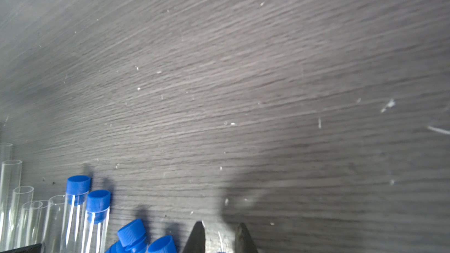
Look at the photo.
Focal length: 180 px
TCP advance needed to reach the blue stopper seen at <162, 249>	0.6 cm
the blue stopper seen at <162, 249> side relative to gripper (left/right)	left
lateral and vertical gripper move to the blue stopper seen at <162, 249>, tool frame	left: 3.9 cm; down: 2.5 cm
